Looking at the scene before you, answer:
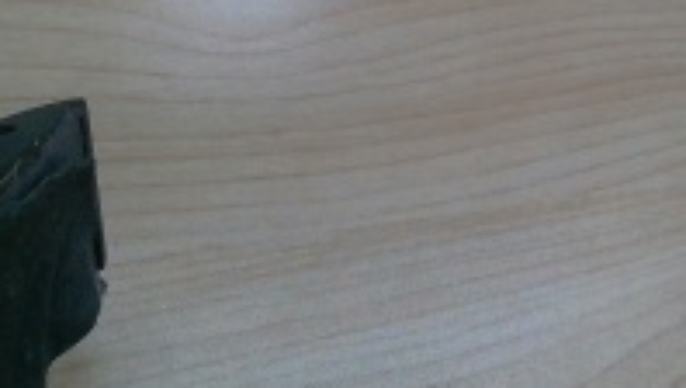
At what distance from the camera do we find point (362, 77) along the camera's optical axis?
159 mm

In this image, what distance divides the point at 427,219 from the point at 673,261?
0.174ft

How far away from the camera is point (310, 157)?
0.14 metres

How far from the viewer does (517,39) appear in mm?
180

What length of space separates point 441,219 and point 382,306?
23 millimetres

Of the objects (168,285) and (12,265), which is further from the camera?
(168,285)

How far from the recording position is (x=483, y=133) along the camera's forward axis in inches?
6.25

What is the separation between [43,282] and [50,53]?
0.07m

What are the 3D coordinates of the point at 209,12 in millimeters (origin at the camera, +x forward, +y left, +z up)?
(158, 28, 39)

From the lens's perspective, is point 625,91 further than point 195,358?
Yes

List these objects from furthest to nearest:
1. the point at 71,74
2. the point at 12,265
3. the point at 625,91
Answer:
the point at 625,91 → the point at 71,74 → the point at 12,265

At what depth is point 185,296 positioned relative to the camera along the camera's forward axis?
12.1 cm

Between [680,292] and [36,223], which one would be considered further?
[680,292]

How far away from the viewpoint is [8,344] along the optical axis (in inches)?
2.93

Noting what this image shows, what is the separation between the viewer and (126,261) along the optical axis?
0.12 m

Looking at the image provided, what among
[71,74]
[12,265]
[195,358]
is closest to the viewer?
[12,265]

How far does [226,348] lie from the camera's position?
0.389 feet

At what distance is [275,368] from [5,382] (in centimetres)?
5.0

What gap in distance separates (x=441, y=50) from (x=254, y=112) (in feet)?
0.16

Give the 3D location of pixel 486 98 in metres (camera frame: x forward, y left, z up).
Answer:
(0.165, -0.032, 0.021)

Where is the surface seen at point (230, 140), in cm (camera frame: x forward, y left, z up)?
(14.1, 2.1, 1.0)

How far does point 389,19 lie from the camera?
6.77 inches
